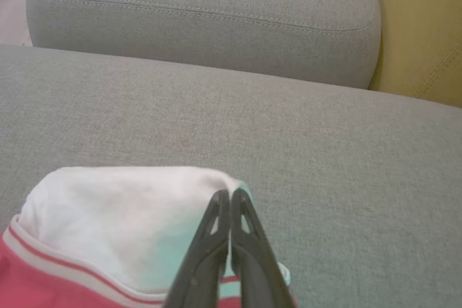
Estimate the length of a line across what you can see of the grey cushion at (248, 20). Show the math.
True size ≈ 54.1 cm
Opposite edges: (27, 20), (380, 20)
Apparent size = 380 − 27 = 353 px
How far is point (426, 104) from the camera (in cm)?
27.7
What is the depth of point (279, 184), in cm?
20.0
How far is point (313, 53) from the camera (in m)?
0.397
